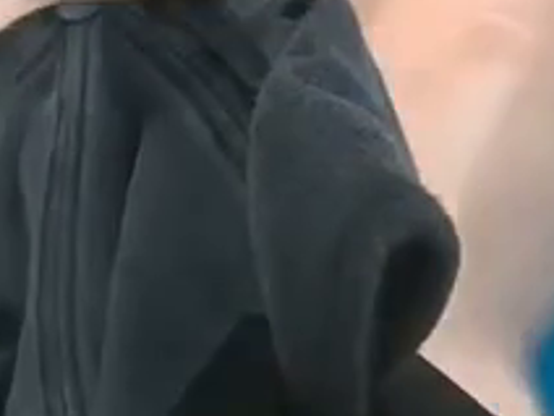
- the point at column 45, row 210 z distance from camera: 0.165 meters.
- closer: the point at column 202, row 291 or the point at column 335, row 166: The point at column 335, row 166.
- range to the point at column 158, row 223: 0.145 meters.
- the point at column 158, row 223 to the point at column 152, row 103 straight line: 0.025 meters.
- camera distance difference the point at column 508, row 234 vs the point at column 152, row 103: 0.112 meters.
- the point at column 45, row 210 distance from the point at column 202, row 291: 0.047 meters.
- the point at column 126, row 113 observed depth: 0.159 meters.
